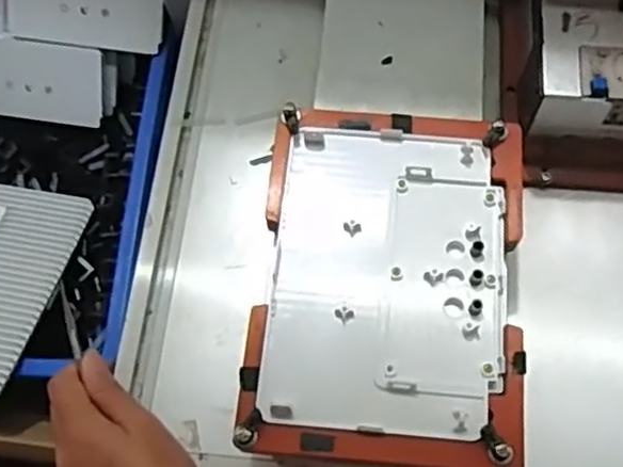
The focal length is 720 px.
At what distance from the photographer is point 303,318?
42.4cm

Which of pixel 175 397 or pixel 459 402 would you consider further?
pixel 175 397

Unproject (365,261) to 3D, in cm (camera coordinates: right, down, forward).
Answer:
(3.3, 1.7, 43.8)

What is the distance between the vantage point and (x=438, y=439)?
0.395 meters

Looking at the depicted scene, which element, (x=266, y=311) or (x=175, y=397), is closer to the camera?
(x=266, y=311)

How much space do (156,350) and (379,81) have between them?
0.246m

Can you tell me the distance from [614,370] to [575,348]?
2.9 centimetres

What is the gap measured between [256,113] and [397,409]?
0.854ft

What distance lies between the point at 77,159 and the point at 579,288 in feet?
1.511

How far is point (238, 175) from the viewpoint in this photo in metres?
0.533

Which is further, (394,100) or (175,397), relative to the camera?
(394,100)

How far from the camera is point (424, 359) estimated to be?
1.356 feet

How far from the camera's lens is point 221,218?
52.0 centimetres

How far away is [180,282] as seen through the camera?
19.83 inches

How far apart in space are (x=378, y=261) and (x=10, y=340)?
29.7 centimetres

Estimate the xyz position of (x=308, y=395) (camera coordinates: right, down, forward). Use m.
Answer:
(-0.001, 0.090, 0.406)

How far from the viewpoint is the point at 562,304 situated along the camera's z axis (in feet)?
1.609

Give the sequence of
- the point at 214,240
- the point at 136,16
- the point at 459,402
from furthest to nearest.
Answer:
1. the point at 136,16
2. the point at 214,240
3. the point at 459,402

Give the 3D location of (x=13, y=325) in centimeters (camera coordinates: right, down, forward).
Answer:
(-22.8, 7.1, 56.2)

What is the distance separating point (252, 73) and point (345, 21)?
0.271ft

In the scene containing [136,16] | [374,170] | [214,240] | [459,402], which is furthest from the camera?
[136,16]

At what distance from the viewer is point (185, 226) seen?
520 mm

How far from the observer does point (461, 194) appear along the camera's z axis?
1.489ft
